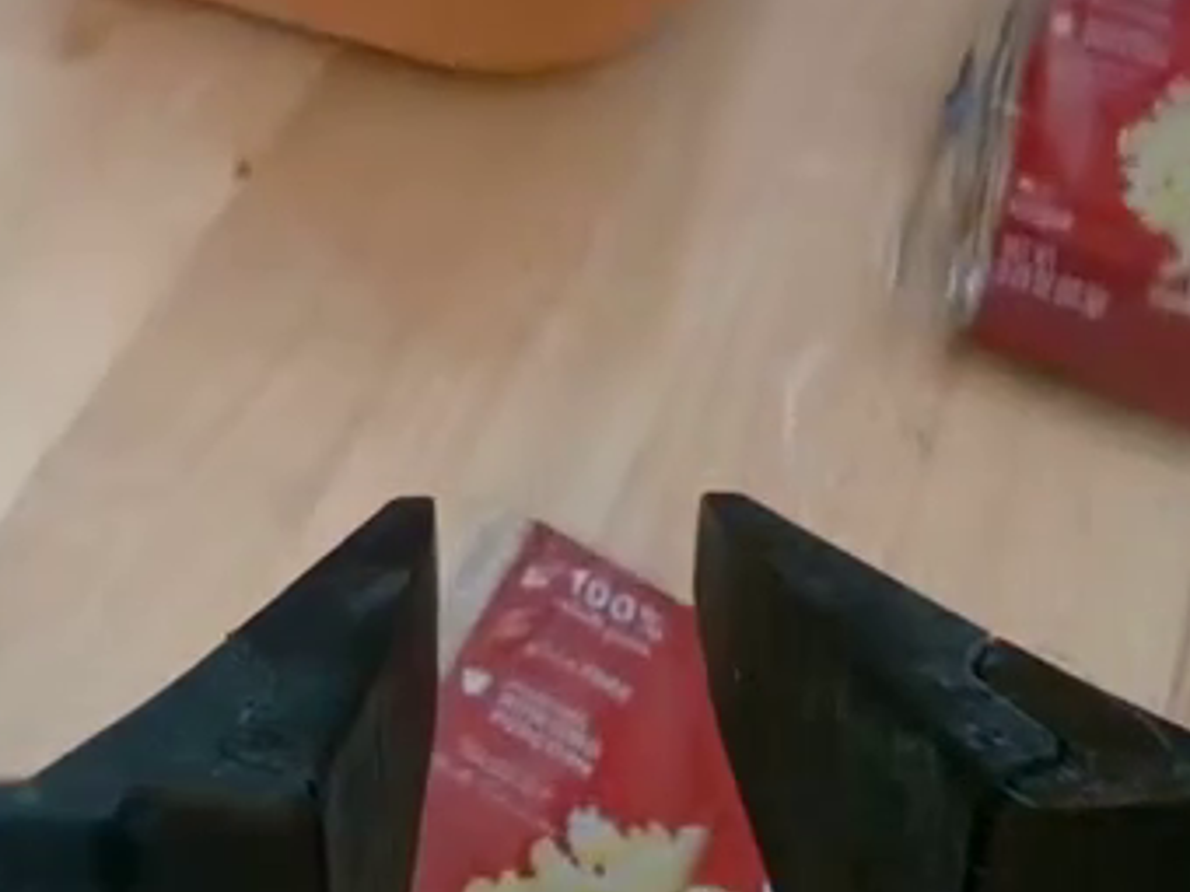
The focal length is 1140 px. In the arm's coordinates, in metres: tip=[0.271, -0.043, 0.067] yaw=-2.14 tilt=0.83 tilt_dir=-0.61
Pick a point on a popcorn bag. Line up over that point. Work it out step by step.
Popcorn bag: pixel (589, 872)
Going straight down, the gripper lands at: (512, 695)
Error right in the picture ≈ 0.011 m
Error up in the picture ≈ -0.024 m
Picture right, in the arm's axes = (cos(yaw), sin(yaw)) = (cos(-2.14), sin(-2.14)) = (-0.539, -0.842)
Picture up, in the arm's axes = (-sin(yaw), cos(yaw)) = (0.842, -0.539)
Move = error right · picture right + error up · picture up = 0.011 · (-0.539, -0.842) + (-0.024) · (0.842, -0.539) = (-0.026, 0.004) m
Target = tip + move = (0.271, -0.043) + (-0.026, 0.004) = (0.245, -0.039) m
Length of the move = √((-0.026)² + 0.004²) = 0.026 m
Lined up to begin with (within 0.02 m)? 0.026 ≥ 0.02, so no
